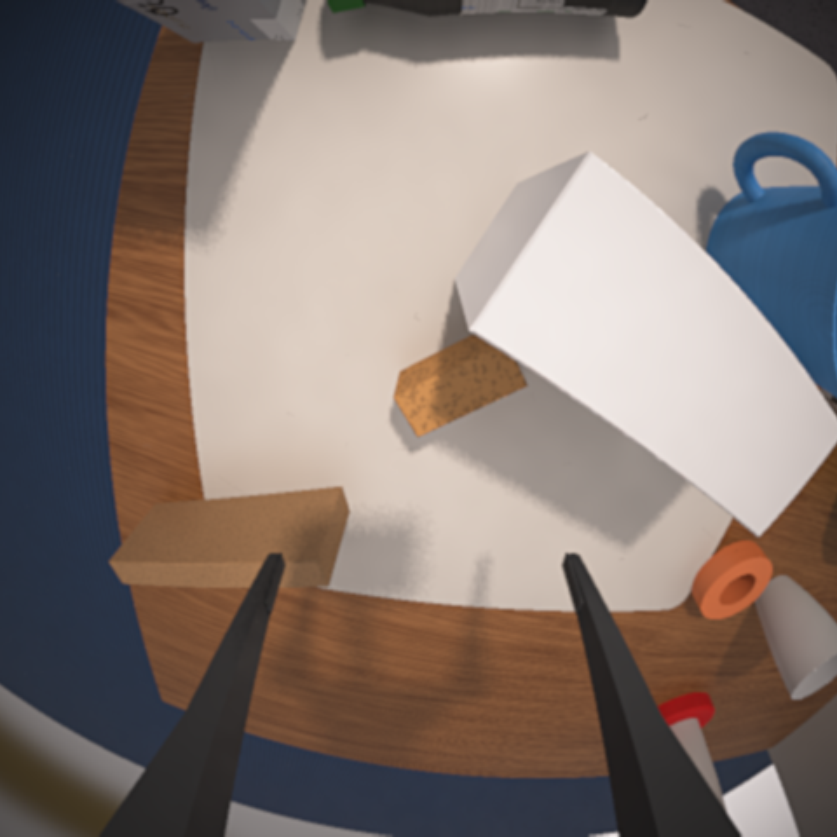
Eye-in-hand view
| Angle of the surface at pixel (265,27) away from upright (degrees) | 0 |
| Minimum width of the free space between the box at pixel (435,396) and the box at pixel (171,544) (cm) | 6 |
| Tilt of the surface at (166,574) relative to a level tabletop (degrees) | 0 |
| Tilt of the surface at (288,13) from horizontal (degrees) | 90 |
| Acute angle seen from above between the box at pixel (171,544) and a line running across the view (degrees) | 10 |
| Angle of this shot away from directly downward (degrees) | 25 |
